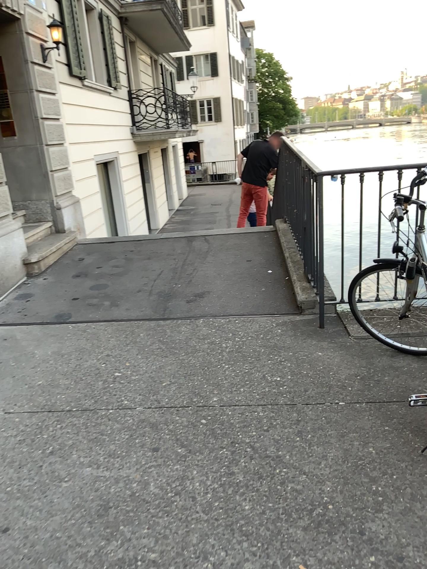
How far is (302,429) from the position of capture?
91.3 inches

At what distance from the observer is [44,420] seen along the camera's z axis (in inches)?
99.2

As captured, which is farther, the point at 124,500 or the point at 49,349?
the point at 49,349

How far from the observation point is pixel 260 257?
16.4 feet

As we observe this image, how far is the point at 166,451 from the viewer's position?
2213 millimetres

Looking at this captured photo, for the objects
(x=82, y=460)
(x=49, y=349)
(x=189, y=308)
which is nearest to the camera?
(x=82, y=460)

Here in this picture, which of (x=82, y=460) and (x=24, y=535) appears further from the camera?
(x=82, y=460)

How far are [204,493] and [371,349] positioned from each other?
160 centimetres

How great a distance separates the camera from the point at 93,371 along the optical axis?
3.02 metres

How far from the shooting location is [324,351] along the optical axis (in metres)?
3.11

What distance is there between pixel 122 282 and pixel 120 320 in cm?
84

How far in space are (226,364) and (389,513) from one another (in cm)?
141

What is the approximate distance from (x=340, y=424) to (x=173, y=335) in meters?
1.54

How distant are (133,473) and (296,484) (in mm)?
703

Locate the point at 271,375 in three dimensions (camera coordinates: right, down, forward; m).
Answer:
(0.34, 0.56, 2.85)

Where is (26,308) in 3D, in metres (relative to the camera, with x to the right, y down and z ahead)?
(-1.66, 0.23, 4.20)

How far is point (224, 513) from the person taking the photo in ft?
6.00

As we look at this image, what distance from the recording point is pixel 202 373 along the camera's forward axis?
292 cm

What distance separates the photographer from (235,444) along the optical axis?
223 cm

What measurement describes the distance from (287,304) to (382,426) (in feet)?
5.80

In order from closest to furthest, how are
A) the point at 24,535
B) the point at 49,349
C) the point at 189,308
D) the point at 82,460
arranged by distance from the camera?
1. the point at 24,535
2. the point at 82,460
3. the point at 49,349
4. the point at 189,308

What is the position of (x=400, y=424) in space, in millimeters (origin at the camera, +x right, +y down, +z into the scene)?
(901, 687, 2295)
